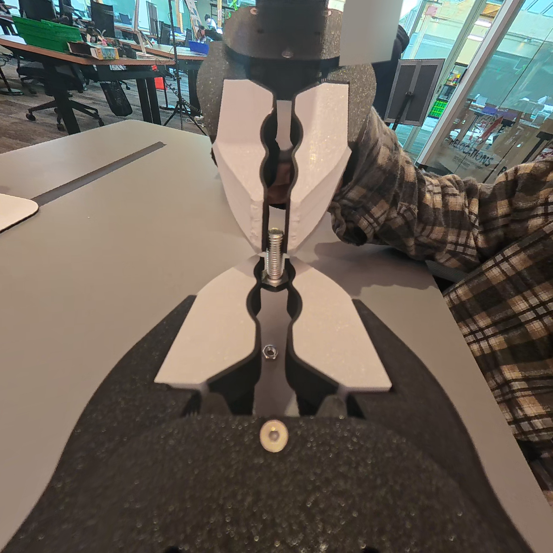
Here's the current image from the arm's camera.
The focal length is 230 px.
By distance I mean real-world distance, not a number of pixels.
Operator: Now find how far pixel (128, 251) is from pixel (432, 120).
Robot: Roughly 224.1 in
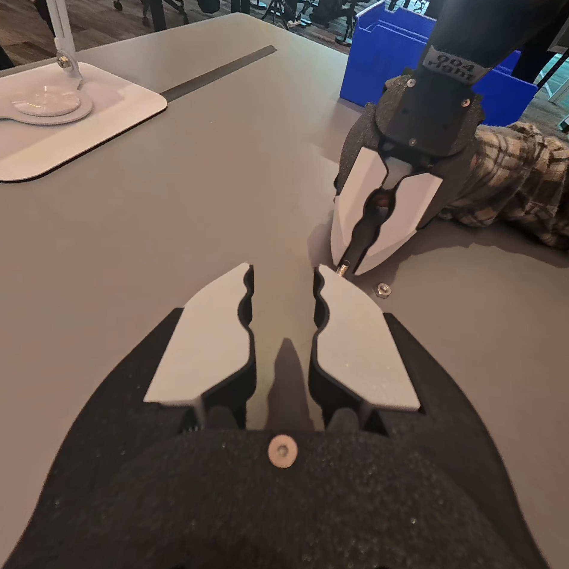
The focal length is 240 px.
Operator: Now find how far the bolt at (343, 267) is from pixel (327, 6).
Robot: Roughly 189.8 in
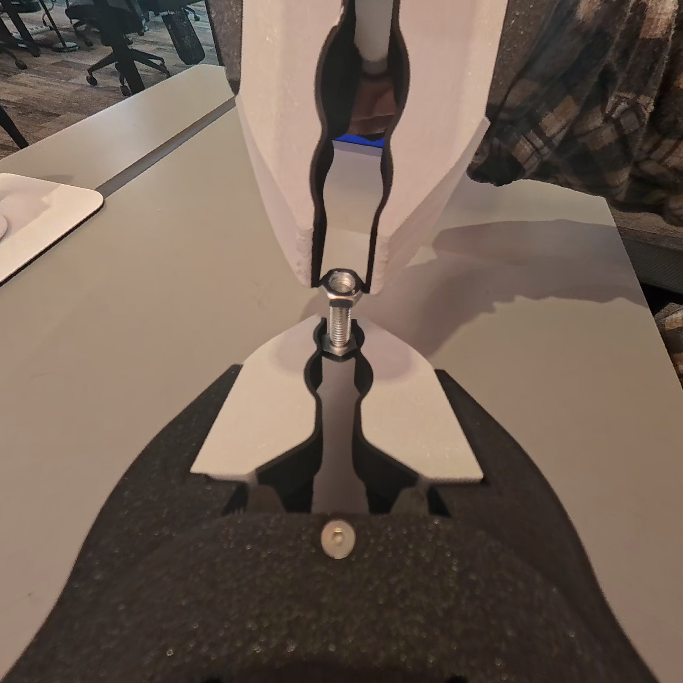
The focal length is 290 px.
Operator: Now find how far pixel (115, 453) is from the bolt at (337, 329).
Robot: Roughly 6.9 in
